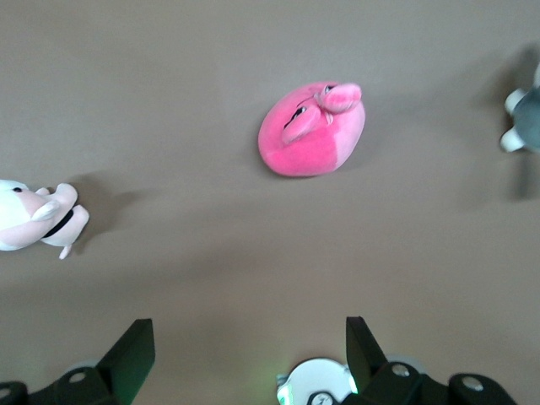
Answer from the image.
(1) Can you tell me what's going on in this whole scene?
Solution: A robot gripper with dark jaws is seen at the bottom, above a plain greyish surface. Three soft plush toys lie spread out, one on the left, one near the upper middle and one partly cut off at the right edge.
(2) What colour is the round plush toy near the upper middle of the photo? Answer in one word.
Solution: Pink
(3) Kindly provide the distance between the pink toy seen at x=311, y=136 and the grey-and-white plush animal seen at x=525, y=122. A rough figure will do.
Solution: I'd say 16 inches.
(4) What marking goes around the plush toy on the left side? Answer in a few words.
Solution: A thin black band
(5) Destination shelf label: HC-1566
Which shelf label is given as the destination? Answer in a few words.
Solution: HC-1566
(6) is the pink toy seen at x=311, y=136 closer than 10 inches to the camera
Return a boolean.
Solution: False
